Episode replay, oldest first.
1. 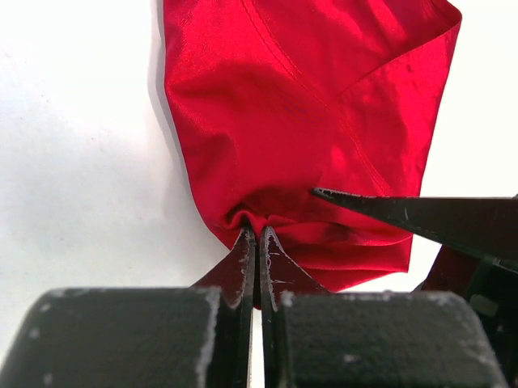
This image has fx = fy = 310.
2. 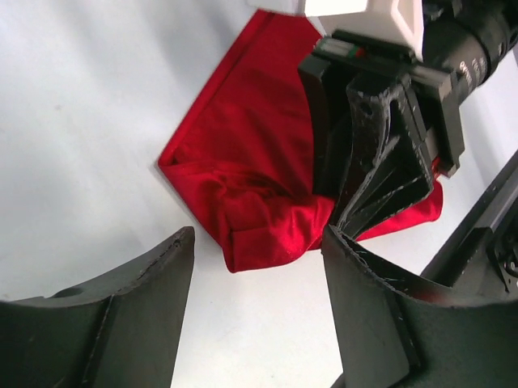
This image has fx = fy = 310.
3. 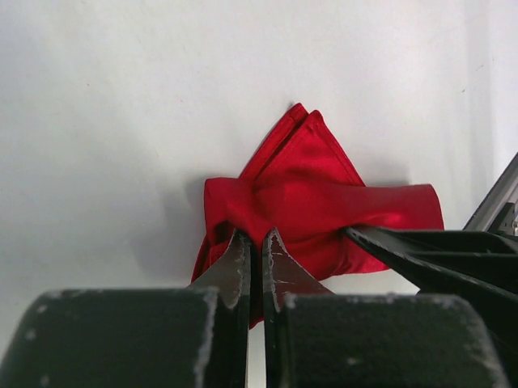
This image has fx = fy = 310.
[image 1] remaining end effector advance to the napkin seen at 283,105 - 71 mm
